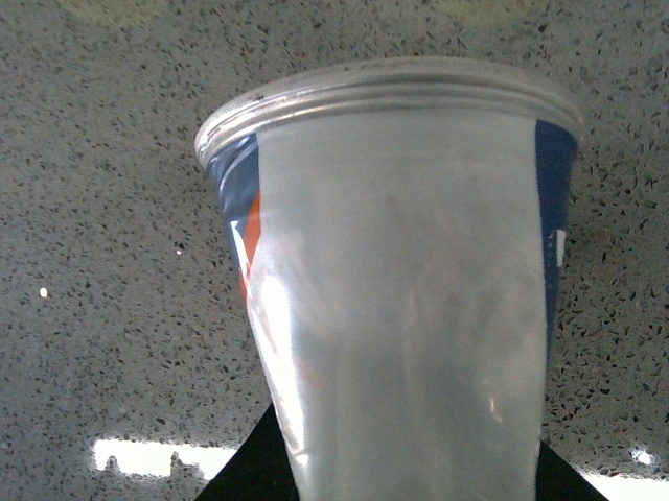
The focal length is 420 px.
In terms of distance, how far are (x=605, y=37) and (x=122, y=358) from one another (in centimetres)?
20.7

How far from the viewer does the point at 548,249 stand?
0.079m

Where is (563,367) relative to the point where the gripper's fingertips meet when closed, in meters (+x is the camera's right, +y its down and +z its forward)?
(0.063, 0.013, 0.028)

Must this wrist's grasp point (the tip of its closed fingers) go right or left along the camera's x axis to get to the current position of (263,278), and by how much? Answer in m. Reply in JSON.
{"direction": "left", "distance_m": 0.021}

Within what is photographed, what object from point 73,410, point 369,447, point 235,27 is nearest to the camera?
point 369,447

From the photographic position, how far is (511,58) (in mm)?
129

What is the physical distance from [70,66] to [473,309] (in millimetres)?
193

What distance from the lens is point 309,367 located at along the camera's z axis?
69 millimetres

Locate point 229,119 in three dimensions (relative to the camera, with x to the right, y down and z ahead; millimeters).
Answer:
(-21, -28, 84)

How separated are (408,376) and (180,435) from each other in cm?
13.6

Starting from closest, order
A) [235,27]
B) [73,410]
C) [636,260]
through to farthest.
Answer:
[636,260], [235,27], [73,410]

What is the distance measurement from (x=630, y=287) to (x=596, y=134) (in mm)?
47

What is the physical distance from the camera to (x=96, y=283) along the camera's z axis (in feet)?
0.575

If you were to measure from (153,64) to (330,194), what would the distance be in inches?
5.22

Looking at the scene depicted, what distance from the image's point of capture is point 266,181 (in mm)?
77

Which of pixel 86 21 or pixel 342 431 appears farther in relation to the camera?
pixel 86 21

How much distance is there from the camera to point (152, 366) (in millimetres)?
169

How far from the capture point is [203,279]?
16.1 cm

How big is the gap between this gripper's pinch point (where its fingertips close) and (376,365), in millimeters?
34

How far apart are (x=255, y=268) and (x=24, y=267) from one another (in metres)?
0.165

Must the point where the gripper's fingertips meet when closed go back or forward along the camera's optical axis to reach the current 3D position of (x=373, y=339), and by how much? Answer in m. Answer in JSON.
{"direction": "back", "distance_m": 0.032}

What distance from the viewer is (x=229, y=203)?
0.084 m

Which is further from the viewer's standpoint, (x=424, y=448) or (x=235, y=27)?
(x=235, y=27)

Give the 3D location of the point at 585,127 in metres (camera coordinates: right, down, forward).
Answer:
(0.075, -0.038, 0.123)

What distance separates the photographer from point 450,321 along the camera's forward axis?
7.0 centimetres

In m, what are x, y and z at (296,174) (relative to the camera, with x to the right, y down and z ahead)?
(-0.007, -0.015, 0.075)

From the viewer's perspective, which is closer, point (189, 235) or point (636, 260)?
point (636, 260)
